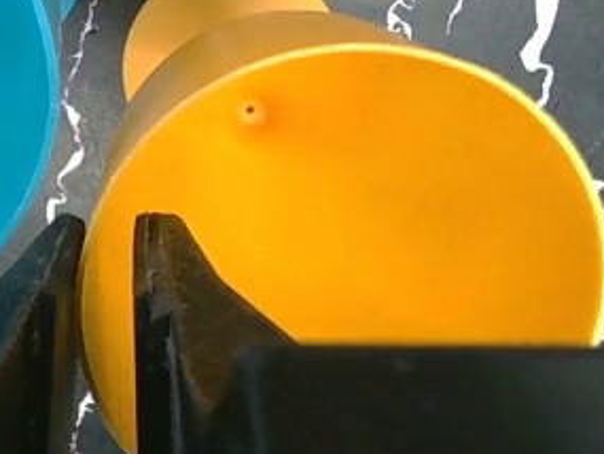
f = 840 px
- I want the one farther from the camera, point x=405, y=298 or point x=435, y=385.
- My answer is point x=405, y=298.
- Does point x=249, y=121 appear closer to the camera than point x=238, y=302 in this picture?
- no
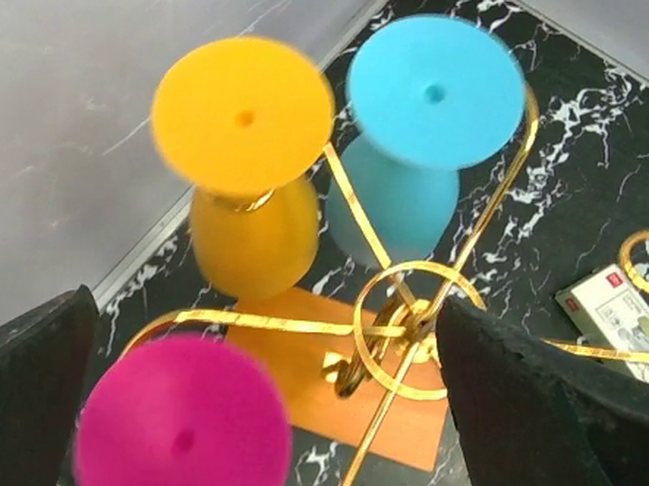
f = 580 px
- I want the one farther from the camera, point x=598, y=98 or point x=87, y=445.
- My answer is point x=598, y=98.
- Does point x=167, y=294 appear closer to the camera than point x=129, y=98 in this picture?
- no
